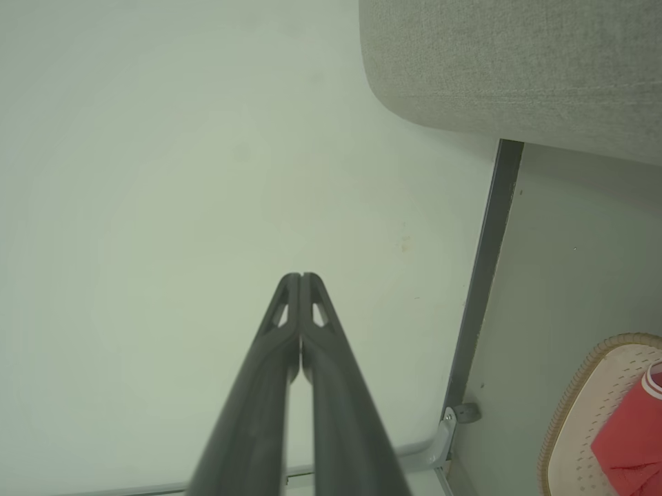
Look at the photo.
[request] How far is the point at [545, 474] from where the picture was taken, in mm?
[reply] Approximately 408 millimeters
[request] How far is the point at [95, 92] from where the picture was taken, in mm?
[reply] Approximately 454 millimeters
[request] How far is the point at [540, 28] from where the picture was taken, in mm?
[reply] Approximately 166 millimeters
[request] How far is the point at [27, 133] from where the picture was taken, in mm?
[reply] Approximately 452 millimeters
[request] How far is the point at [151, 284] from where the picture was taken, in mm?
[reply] Approximately 577 millimeters
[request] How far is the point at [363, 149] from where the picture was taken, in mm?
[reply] Approximately 563 millimeters
